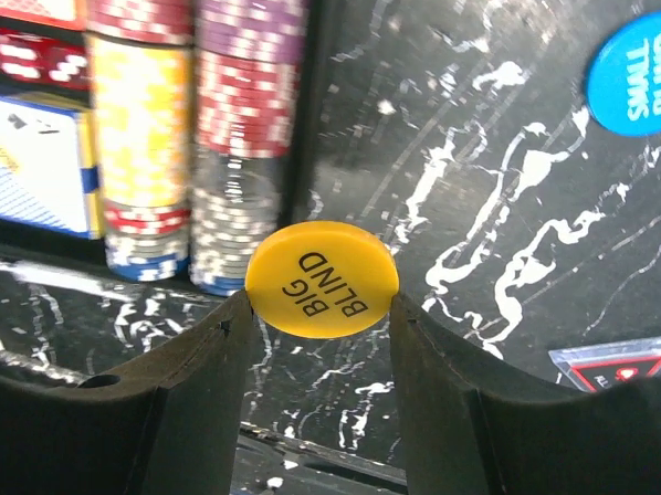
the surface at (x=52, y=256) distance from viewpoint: 21.9 centimetres
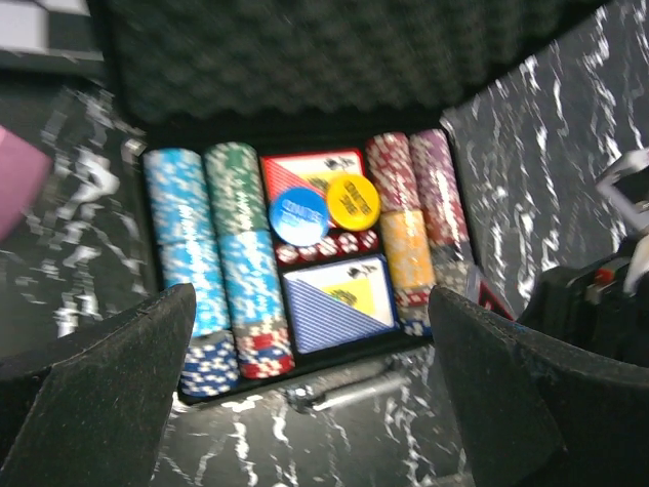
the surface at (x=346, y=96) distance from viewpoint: 32.8 centimetres
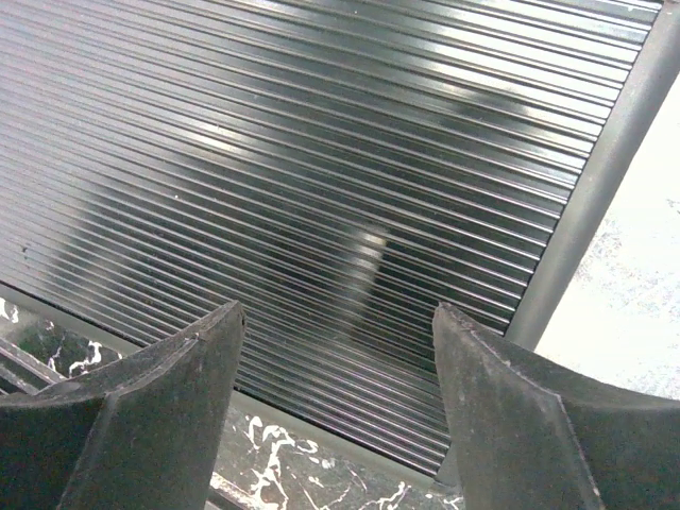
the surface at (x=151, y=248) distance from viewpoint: 17.9 centimetres
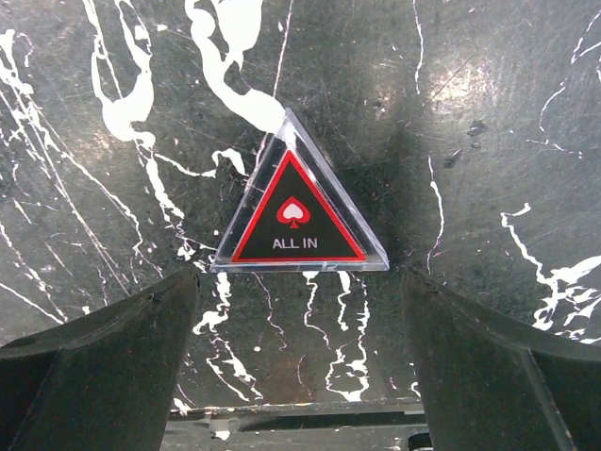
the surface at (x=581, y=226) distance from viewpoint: 14.1 centimetres
